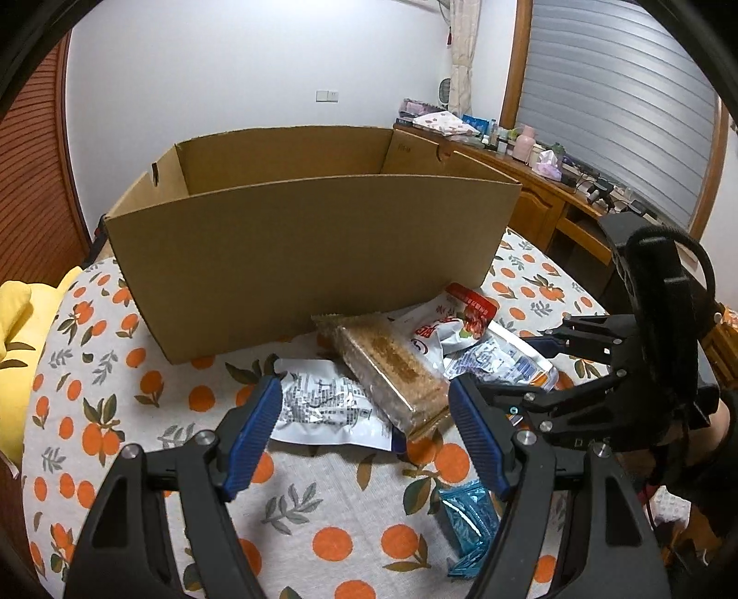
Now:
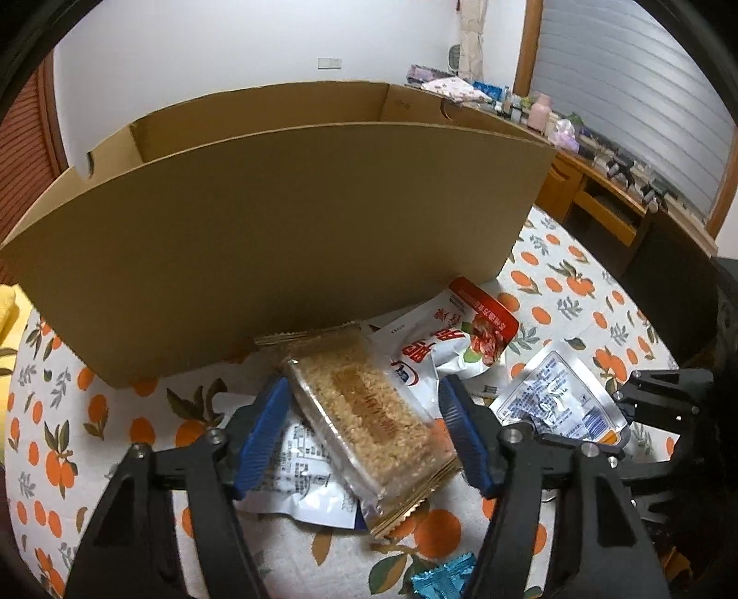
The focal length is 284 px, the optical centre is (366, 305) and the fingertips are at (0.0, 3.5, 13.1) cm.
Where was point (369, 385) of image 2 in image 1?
[395, 349]
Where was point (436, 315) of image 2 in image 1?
[436, 310]
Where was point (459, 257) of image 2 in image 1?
[451, 267]
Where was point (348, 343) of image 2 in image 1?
[377, 323]
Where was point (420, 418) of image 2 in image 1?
[432, 374]
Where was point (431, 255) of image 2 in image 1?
[433, 264]
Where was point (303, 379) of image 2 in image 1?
[352, 339]
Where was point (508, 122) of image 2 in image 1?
[493, 156]
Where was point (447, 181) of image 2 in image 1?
[444, 214]
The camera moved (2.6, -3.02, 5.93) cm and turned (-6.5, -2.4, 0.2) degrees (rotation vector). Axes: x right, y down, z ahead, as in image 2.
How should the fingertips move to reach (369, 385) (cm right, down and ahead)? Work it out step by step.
Same point in image 1: (395, 349)
Lens distortion: small
Corrected for the turn = (395, 349) rotated by (6.5, 2.4, -0.2) degrees = (407, 316)
Disparity in y = 316 - 385 = -69 px
Pixels from centre = 316 - 305 = 11 px
Depth = (focal length × move down - pixels from centre × move ahead) / disparity = (284 × (-3.02) - 11 × 5.93) / (-69) = (-857.68 - 65.23) / (-69) = -922.91 / (-69) = 13.4 cm
Right of the camera = (x - centre x) × depth / focal length = (369 - 366) × 13.4 / 284 = 0.1 cm
Down from the camera = (y - centre y) × depth / focal length = (385 - 305) × 13.4 / 284 = 3.8 cm
Offset = (right, down, depth) - fingertips = (0.1, 3.8, 13.4) - (0.0, 3.5, 13.1) = (0.1, 0.3, 0.3) cm
Would closing now pinch that exact spot? yes
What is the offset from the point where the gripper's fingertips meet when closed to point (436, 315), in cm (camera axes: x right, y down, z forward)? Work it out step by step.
Same point in image 1: (436, 310)
Lens distortion: small
Corrected for the turn = (436, 310) rotated by (6.5, 2.4, -0.2) degrees = (449, 277)
Disparity in y = 277 - 315 = -38 px
Pixels from centre = 277 - 305 = -28 px
Depth = (focal length × move down - pixels from centre × move ahead) / disparity = (284 × (-3.02) - (-28) × 5.93) / (-38) = (-857.68 - (-166.04)) / (-38) = -691.64 / (-38) = 18.2 cm
Right of the camera = (x - centre x) × depth / focal length = (436 - 366) × 18.2 / 284 = 4.5 cm
Down from the camera = (y - centre y) × depth / focal length = (315 - 305) × 18.2 / 284 = 0.6 cm
Offset = (right, down, depth) - fingertips = (4.5, 0.6, 18.2) - (0.0, 3.5, 13.1) = (4.5, -2.9, 5.1) cm
Would closing now pinch that exact spot? no
